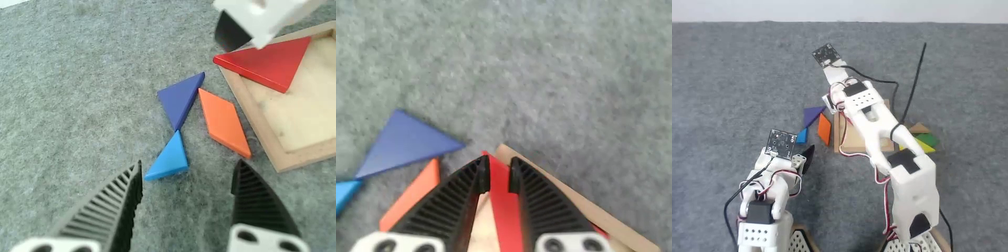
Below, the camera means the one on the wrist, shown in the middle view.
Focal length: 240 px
How far away does the spot at pixel <414, 77> sit from the point where this was shot?
Answer: 0.159 m.
In three-dimensional space, how far apart are the spot at pixel <657, 81> and the spot at pixel <442, 170>?
Answer: 0.164 m.
How far apart, point to point, are the red triangle at <505, 210> and the spot at pixel <509, 58>?
Answer: 0.102 m.
Camera-to-spot at pixel <475, 148> range?
Answer: 0.158 m.
What's the distance to the red triangle at <505, 210> from the camera position?
Answer: 0.145 m.
From where this photo was taken, how far away is the spot at pixel <442, 170>?
Answer: 0.156 m.
Estimate how far from the lens the spot at pixel <609, 86> is.
Answer: 0.170 m.
